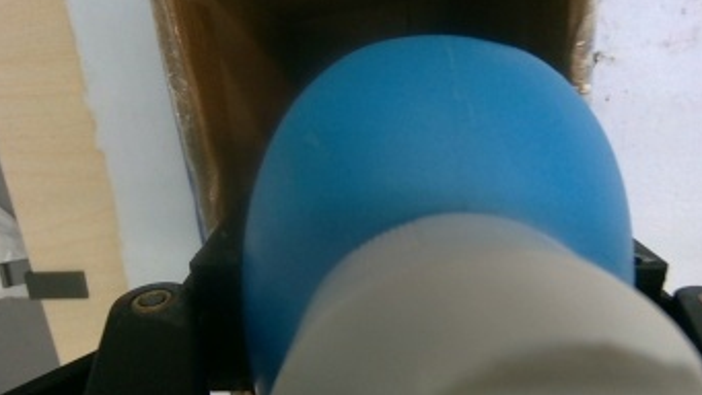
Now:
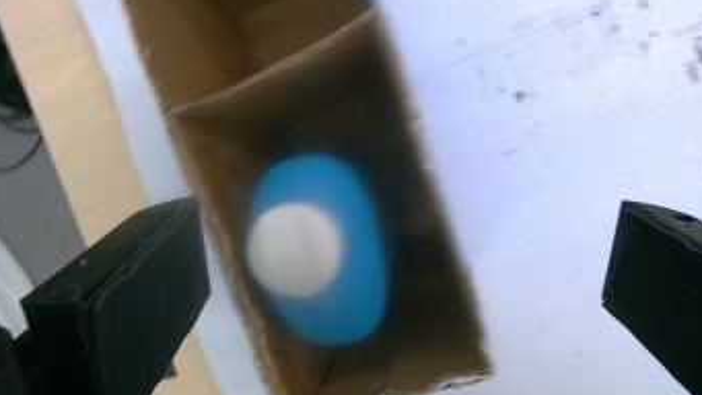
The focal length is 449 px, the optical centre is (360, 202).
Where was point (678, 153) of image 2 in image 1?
out of view
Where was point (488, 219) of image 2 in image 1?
hidden
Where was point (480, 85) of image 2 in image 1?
hidden
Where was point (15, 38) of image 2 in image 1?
out of view
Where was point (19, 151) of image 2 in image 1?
out of view
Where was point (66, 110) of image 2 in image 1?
out of view
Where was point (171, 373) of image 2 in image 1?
[84, 293]
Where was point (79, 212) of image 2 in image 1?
out of view
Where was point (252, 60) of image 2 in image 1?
out of view
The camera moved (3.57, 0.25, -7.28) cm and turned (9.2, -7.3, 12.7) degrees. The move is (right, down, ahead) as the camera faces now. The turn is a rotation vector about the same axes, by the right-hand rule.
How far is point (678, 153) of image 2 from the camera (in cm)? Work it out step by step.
In image 1: out of view, so can't triangulate
Estimated depth ~ 31.3 cm
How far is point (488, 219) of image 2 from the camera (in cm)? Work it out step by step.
In image 1: hidden, so can't triangulate
Estimated depth ~ 33.4 cm
